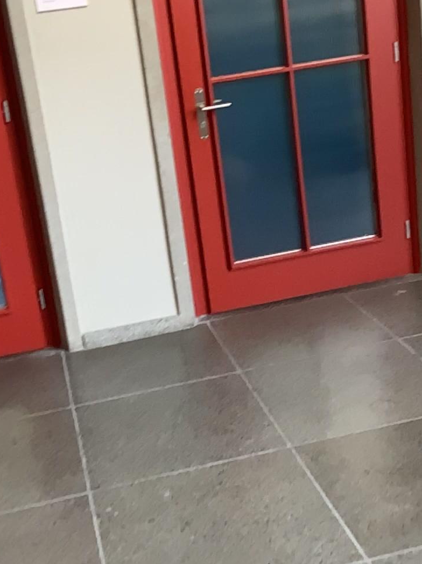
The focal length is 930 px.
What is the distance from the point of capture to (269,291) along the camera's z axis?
4.50m

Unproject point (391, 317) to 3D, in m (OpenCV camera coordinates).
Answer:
(0.81, 0.16, 4.19)

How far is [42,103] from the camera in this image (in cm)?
393

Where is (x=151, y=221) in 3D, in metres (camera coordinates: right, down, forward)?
(-0.27, -0.27, 4.22)

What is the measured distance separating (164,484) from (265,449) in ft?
1.22

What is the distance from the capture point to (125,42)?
13.0 ft

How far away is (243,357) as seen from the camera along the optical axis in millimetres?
3954

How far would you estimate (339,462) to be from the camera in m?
3.03

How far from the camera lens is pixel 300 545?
8.65 ft

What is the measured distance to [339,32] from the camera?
4263mm

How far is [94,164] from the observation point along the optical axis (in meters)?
4.07

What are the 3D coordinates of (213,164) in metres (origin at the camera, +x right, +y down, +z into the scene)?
(0.01, -0.54, 4.26)

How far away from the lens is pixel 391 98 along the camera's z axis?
14.3 feet
